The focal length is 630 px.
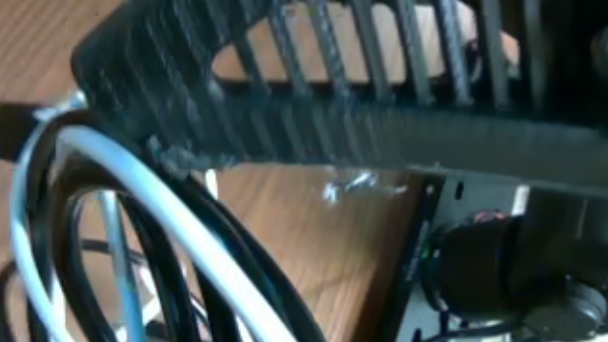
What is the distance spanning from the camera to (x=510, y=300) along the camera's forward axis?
332mm

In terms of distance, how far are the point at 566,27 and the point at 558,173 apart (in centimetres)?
1.8

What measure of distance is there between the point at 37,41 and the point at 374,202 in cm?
22.2

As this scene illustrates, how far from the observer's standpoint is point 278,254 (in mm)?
368

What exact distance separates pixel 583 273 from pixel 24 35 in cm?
29.4

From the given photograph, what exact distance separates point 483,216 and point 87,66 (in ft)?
1.272

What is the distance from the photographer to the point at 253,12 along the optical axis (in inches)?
2.76

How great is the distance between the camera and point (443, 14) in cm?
7.4

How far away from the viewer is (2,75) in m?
0.307

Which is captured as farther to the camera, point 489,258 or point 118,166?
point 489,258

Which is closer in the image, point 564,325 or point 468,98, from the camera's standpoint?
point 468,98

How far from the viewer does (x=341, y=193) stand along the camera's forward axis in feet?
1.329

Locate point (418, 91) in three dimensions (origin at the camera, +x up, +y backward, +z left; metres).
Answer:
(0.010, -0.077, -0.014)

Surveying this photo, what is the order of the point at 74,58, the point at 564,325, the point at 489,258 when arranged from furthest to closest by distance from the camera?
the point at 489,258 > the point at 564,325 > the point at 74,58

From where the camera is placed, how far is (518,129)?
0.245ft

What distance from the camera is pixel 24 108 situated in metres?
0.310

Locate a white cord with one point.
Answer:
(212, 254)

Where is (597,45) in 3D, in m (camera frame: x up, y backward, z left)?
(0.015, -0.071, -0.034)
